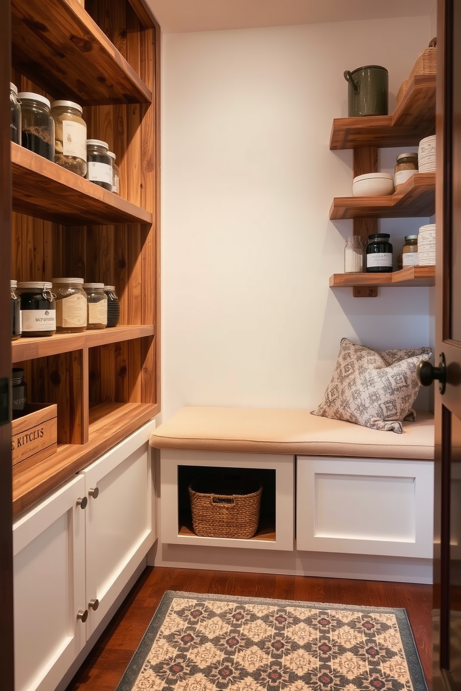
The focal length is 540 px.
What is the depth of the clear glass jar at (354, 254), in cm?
239.8
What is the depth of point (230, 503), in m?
2.22
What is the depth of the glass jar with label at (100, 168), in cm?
185.2
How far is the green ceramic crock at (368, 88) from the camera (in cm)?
229.5
